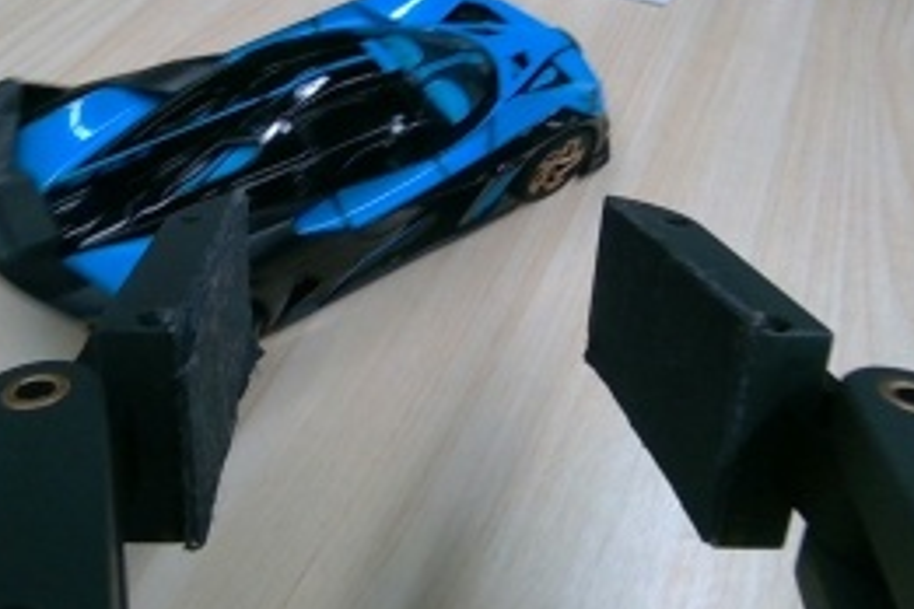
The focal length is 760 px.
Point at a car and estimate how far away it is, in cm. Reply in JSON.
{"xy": [404, 117], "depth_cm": 16.6}
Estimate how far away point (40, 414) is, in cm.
6.3
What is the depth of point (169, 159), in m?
0.154
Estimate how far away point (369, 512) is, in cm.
14.1
